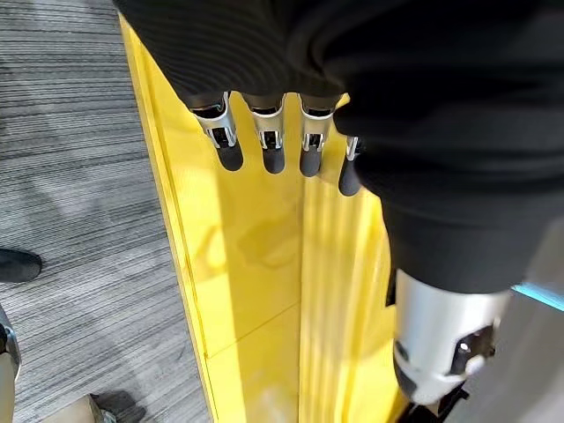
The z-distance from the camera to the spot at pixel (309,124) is 145 millimeters.
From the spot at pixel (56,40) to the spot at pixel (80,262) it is 404 millimeters.
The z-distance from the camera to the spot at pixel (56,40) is 456 millimeters.
